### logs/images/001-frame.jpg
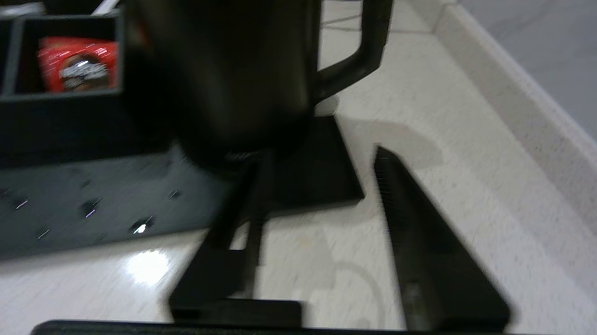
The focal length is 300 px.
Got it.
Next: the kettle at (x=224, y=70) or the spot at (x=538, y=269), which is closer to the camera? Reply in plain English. Going with the kettle at (x=224, y=70).
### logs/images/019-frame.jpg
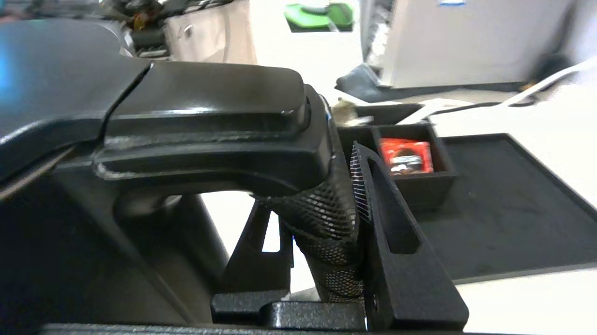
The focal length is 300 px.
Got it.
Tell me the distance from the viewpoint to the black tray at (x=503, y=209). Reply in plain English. It's about 39cm away.
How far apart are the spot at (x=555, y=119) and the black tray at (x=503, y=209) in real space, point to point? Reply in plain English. The distance is about 33cm.
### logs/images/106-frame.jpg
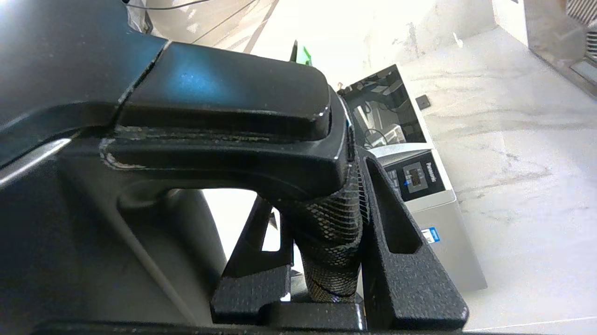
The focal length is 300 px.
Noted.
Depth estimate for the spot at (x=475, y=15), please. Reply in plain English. 137cm or so.
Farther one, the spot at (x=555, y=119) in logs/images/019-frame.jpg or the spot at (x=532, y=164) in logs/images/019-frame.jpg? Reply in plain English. I think the spot at (x=555, y=119) in logs/images/019-frame.jpg.
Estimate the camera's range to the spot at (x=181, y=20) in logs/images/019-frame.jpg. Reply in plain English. Depth: 136cm.
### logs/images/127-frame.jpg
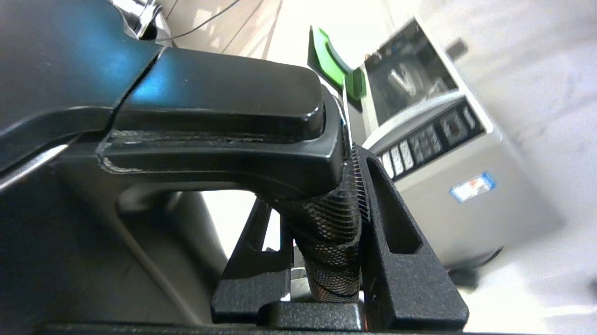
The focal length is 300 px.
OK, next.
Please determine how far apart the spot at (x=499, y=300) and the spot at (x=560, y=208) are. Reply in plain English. About 25cm apart.
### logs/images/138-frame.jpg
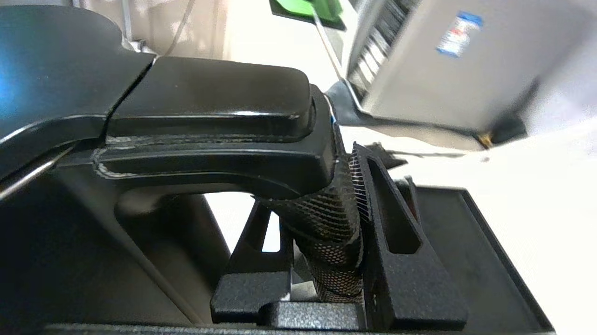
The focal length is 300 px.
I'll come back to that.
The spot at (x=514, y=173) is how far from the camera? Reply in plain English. It's 65cm away.
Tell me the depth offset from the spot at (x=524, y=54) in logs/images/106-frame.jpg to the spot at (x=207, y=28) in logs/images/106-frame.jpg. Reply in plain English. 27cm behind.
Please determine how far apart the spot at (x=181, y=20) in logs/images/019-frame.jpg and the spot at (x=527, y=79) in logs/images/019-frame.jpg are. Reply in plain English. About 135cm apart.
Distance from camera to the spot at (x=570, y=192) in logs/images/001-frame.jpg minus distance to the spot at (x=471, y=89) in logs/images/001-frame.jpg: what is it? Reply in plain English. Close to -9cm.
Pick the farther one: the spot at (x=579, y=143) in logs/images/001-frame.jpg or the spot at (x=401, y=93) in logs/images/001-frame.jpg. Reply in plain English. The spot at (x=401, y=93) in logs/images/001-frame.jpg.
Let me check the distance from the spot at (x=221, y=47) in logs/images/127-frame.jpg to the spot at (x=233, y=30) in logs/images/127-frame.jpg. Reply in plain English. 11cm or so.
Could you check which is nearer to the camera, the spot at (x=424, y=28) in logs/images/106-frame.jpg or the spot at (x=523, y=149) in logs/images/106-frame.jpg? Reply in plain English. The spot at (x=523, y=149) in logs/images/106-frame.jpg is closest.
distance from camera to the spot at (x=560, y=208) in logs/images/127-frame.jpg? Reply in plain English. It's about 67cm away.
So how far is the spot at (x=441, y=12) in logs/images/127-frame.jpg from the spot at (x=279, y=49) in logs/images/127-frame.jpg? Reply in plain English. I get 96cm.
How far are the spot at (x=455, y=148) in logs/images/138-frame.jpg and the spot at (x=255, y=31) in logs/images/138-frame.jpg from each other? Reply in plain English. They're about 57cm apart.
